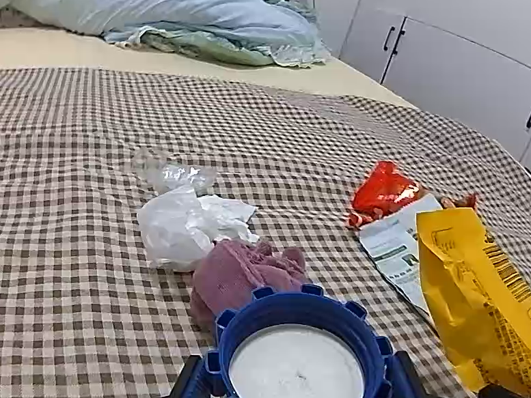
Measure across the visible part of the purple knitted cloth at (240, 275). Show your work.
Physical size ≈ 7.9 cm
Edges: (190, 302), (295, 247)
Size in the image = √((295 − 190)² + (302 − 247)²) = 119 px
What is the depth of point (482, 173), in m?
0.689
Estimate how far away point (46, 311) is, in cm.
22.9
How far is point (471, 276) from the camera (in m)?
0.196
